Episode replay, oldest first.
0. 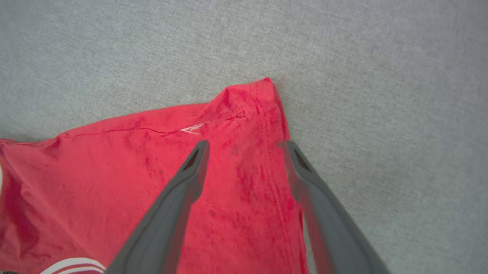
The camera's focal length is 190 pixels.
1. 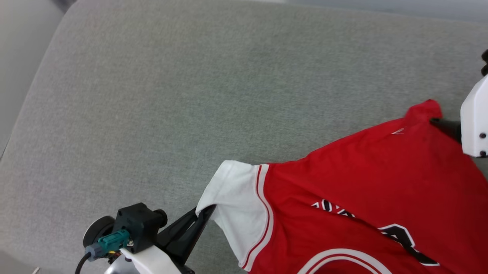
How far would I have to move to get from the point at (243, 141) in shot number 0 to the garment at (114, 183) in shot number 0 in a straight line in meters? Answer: 0.131
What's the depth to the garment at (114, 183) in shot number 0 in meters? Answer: 0.175
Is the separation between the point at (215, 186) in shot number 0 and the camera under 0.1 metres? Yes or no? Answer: no
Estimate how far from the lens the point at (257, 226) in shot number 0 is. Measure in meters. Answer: 0.161
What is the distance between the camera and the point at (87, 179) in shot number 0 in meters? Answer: 0.178
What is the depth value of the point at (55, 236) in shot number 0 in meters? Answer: 0.189
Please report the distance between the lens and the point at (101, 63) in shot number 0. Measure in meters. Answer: 0.177
